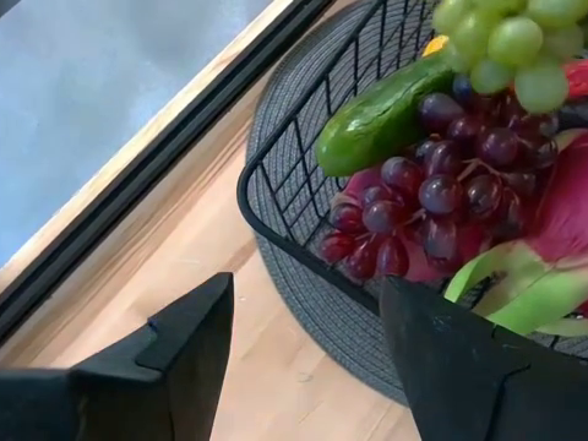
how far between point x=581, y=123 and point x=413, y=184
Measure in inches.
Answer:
Between point x=581, y=123 and point x=413, y=184, the distance is 4.8 inches.
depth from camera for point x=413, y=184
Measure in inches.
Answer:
Measured from the camera, point x=413, y=184 is 7.4 inches away.
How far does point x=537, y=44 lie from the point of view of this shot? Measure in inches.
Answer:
From where the picture was taken, point x=537, y=44 is about 6.4 inches away.
